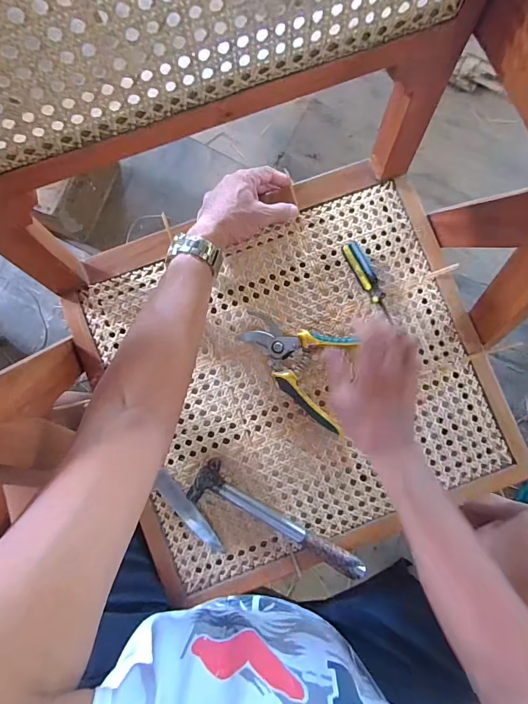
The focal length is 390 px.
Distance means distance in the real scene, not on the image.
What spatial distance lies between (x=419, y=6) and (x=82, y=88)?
275 mm

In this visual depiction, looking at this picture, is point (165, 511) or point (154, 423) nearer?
point (154, 423)

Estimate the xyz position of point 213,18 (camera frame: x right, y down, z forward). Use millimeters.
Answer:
(-35, -230, 266)

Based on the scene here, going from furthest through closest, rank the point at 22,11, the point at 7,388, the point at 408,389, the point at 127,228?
1. the point at 127,228
2. the point at 408,389
3. the point at 7,388
4. the point at 22,11

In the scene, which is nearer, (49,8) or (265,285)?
(49,8)

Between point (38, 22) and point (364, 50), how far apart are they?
0.828 feet

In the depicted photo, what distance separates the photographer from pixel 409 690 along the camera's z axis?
1.311 ft

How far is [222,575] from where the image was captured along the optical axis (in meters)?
0.495

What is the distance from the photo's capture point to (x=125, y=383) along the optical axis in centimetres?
35.1

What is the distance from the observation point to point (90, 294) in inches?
20.19

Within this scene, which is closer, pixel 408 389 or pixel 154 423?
pixel 154 423

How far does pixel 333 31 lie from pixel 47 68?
0.706ft

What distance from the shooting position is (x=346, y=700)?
0.268 m

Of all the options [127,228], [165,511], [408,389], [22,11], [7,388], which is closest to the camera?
[22,11]

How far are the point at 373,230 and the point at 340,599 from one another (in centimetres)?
51.3

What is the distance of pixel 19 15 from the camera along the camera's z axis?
0.227 meters

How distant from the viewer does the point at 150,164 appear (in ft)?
3.271

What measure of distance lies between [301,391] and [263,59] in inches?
13.47

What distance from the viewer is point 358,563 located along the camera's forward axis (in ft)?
1.545

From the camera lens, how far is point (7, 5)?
221 mm

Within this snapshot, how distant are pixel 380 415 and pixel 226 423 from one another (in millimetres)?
201

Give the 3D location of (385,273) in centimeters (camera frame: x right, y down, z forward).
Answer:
(16.4, -10.5, 52.2)

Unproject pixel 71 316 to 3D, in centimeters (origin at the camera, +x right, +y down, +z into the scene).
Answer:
(-25.6, -4.8, 51.4)
